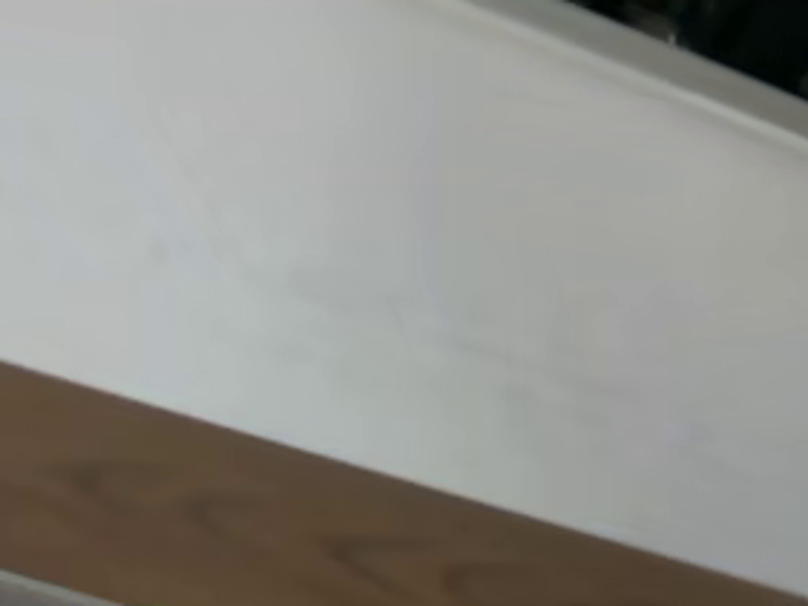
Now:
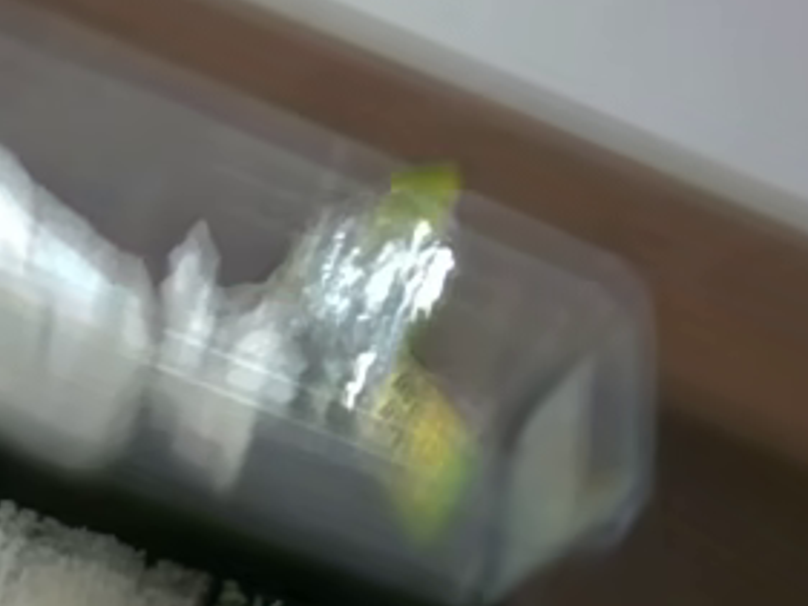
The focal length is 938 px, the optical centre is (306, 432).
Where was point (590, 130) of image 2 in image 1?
[322, 469]
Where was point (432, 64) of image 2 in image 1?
[181, 429]
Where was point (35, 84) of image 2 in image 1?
out of view
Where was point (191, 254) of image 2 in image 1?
out of view
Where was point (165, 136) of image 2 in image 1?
out of view
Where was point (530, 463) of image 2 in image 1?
out of view
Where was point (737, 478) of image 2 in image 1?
out of view
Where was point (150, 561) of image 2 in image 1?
out of view
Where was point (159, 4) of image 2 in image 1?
out of view
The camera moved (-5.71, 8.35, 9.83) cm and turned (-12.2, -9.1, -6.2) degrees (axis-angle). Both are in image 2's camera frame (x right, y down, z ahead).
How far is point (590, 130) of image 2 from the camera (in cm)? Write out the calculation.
Same point in image 1: (322, 469)
Lens distortion: small
Corrected for the turn = (322, 469) rotated by (12.2, 9.1, 6.2) degrees = (481, 276)
Disparity in y = 276 - 130 = 146 px
Pixels from centre = 276 - 432 = -156 px
Depth = (focal length * move down - pixels from centre * move ahead) / disparity = (938 * 8.35 - (-156) * 9.83) / 146 = (7832.3 - (-1533.48)) / 146 = 9365.78 / 146 = 64.1 cm
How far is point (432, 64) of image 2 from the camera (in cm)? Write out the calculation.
Same point in image 1: (181, 429)
Lens distortion: small
Corrected for the turn = (181, 429) rotated by (12.2, 9.1, 6.2) degrees = (342, 221)
Disparity in y = 221 - 64 = 157 px
Pixels from centre = 221 - 432 = -211 px
Depth = (focal length * move down - pixels from centre * move ahead) / disparity = (938 * 8.35 - (-211) * 9.83) / 157 = (7832.3 - (-2074.13)) / 157 = 9906.43 / 157 = 63.1 cm
